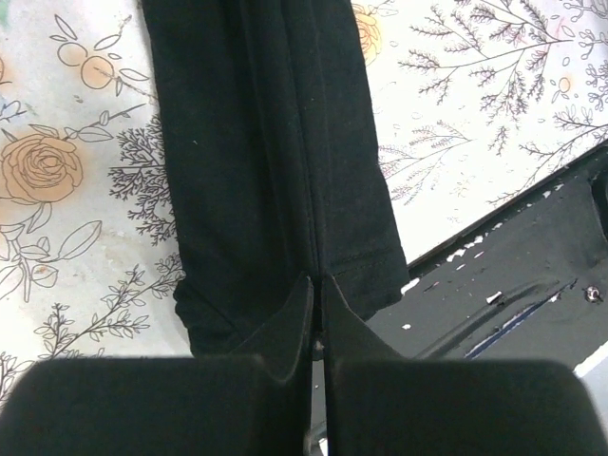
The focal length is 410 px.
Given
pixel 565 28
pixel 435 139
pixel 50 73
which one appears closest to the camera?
pixel 50 73

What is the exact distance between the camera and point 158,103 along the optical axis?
0.562 ft

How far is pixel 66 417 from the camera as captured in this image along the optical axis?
32 millimetres

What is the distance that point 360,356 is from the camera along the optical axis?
0.258ft

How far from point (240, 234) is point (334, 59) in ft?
0.288

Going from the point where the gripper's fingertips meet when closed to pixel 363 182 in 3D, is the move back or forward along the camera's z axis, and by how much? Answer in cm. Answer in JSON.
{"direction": "forward", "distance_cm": 4.2}

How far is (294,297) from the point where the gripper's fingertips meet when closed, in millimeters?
30

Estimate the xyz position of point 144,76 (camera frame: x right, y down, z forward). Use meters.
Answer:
(-0.064, -0.061, 0.169)

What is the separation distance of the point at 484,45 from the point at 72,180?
212 millimetres

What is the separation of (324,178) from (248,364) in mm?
140

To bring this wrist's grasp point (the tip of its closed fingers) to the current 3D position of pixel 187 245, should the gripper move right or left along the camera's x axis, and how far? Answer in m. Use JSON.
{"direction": "left", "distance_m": 0.055}

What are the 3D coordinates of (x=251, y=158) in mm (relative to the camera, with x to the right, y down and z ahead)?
(-22, -29, 174)

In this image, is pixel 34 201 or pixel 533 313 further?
pixel 533 313

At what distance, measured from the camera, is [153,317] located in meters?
0.178

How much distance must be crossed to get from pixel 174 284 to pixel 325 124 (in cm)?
9.5

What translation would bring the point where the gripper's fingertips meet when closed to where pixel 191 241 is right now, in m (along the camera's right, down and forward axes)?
(-0.053, -0.015, 0.026)

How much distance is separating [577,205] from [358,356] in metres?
0.237

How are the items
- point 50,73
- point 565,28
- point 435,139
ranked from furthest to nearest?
point 565,28 > point 435,139 > point 50,73

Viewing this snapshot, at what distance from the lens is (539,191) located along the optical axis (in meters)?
0.238

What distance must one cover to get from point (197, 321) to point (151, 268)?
30 millimetres

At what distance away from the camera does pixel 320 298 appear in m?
0.121

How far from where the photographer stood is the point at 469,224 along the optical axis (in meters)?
0.225

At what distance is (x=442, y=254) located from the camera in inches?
8.68

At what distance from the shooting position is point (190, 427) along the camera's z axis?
0.103ft

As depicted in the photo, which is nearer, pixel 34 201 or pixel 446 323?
pixel 34 201

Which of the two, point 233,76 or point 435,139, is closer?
point 233,76

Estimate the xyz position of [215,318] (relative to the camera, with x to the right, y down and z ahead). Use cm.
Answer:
(-3.8, 3.9, 17.8)
